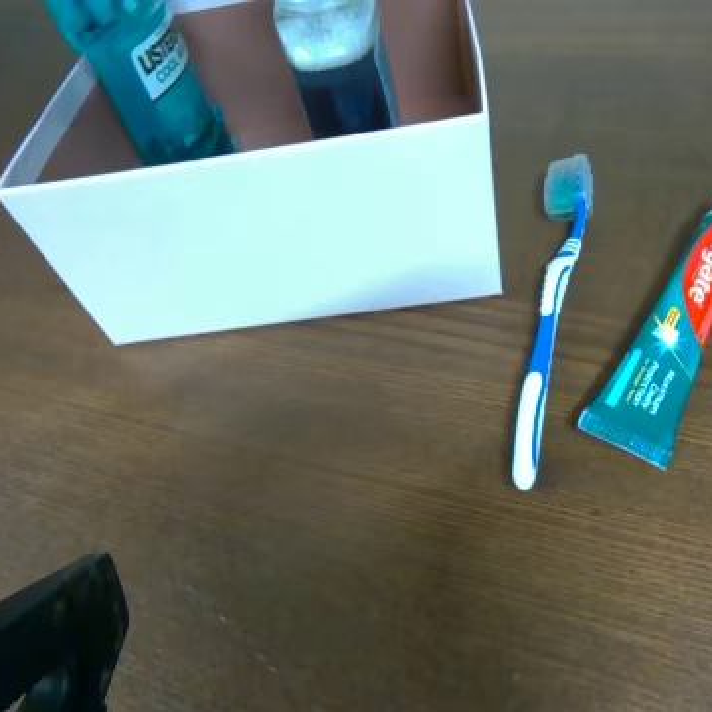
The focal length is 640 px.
Q: Do we move right or left to line up with the toothbrush @ 570,178?
A: right
Q: What's the distance between the gripper's fingertips and the teal bottle @ 123,32? (in cm) Just the number.
A: 30.4
Q: How far should the end effector advance along its axis to be level with the toothbrush @ 570,178? (in cm) Just the number.
A: 26.2
